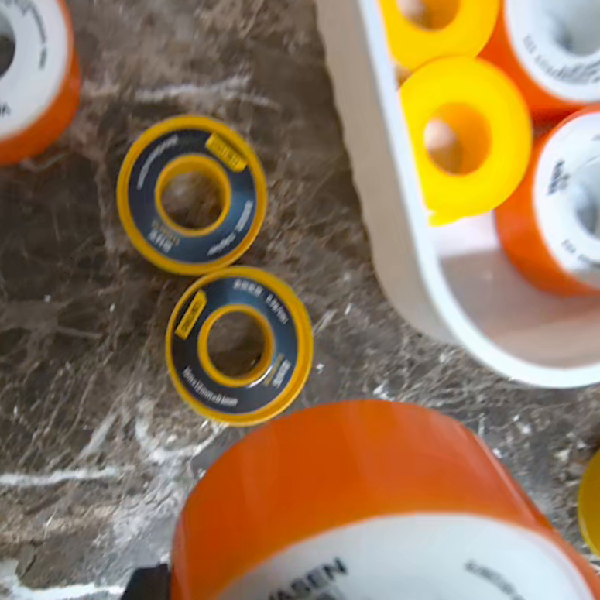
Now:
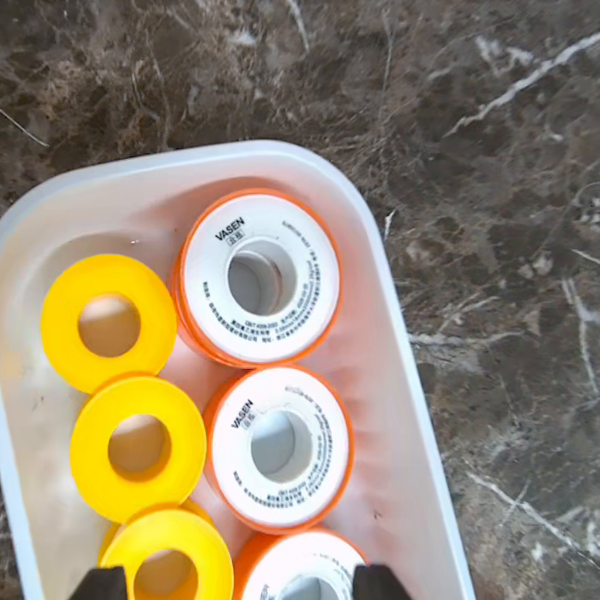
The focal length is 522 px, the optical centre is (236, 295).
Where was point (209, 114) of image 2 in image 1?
out of view
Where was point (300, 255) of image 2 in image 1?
out of view
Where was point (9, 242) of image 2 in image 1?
out of view
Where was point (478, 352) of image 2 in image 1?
out of view
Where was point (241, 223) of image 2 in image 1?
out of view
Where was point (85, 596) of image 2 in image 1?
on the gripper
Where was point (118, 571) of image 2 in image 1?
on the gripper
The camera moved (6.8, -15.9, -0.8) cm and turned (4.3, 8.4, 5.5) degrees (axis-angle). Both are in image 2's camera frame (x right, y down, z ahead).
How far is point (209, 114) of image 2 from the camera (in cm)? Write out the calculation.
Same point in image 1: out of view, so can't triangulate
Depth ≈ 28.1 cm
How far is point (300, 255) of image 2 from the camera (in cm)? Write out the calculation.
Same point in image 1: out of view, so can't triangulate
Depth ≈ 22.7 cm
